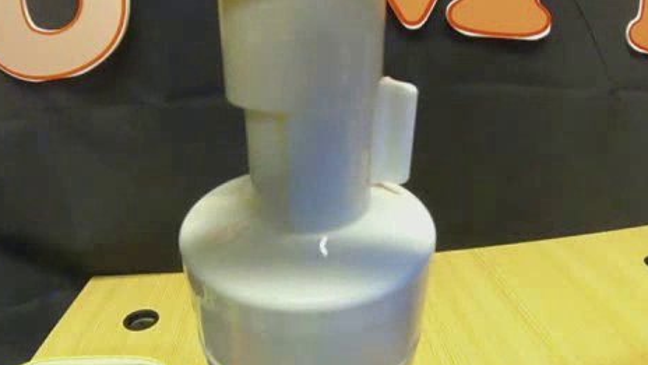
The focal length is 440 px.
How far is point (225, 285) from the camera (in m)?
0.074
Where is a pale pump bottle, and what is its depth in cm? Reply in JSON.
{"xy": [307, 235], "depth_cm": 7.9}
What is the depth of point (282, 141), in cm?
7.1
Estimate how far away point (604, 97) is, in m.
0.573
